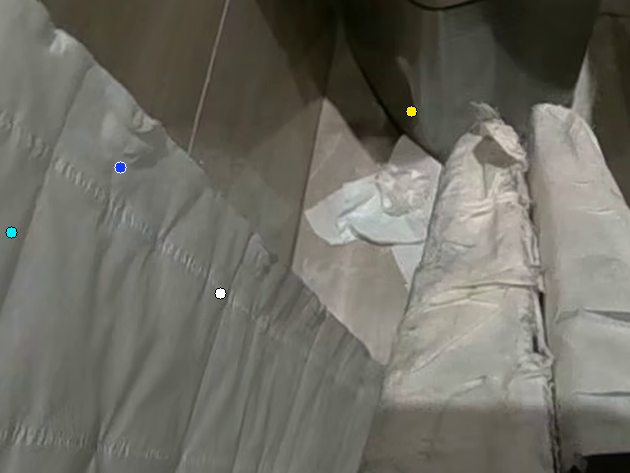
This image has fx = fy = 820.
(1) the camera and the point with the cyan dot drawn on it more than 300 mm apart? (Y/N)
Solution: N.
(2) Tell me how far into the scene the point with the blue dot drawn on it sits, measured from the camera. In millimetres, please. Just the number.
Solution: 200
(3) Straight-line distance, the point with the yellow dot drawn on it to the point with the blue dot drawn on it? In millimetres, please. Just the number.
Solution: 513
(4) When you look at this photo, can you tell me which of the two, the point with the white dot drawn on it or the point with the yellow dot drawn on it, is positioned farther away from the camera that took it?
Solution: point with the yellow dot drawn on it
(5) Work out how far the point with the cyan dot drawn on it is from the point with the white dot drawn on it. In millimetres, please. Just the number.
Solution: 108
